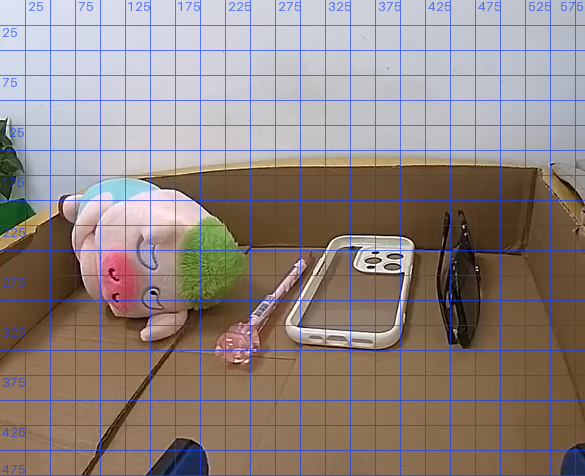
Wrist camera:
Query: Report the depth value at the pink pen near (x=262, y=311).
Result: 293 millimetres
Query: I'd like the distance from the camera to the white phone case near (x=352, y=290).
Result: 315 millimetres
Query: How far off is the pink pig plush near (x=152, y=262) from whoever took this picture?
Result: 283 millimetres
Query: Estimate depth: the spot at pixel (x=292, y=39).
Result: 825 millimetres
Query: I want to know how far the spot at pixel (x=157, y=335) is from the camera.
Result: 287 millimetres
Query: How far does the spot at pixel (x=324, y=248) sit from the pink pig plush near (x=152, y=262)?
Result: 177 millimetres
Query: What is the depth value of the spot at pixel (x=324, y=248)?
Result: 406 millimetres
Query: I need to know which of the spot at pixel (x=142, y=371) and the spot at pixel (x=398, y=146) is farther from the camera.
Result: the spot at pixel (x=398, y=146)
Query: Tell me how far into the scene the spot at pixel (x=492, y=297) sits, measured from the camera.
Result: 288 millimetres
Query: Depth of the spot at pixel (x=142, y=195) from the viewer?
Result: 311 millimetres
